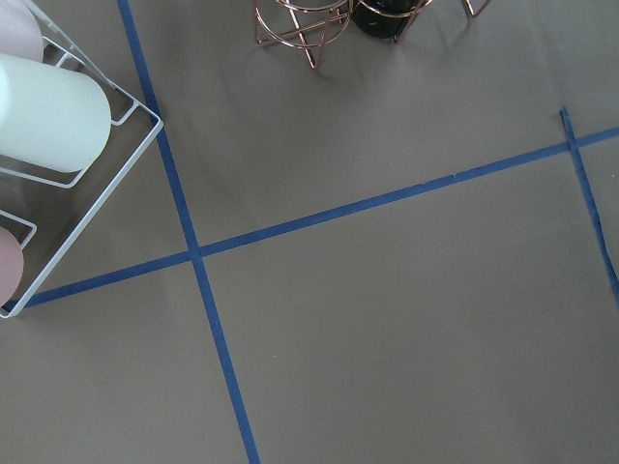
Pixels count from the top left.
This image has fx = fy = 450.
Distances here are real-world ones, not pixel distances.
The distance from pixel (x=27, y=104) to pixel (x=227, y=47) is 21 cm.
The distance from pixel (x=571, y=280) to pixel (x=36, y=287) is 52 cm.
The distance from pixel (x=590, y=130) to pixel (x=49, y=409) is 59 cm.
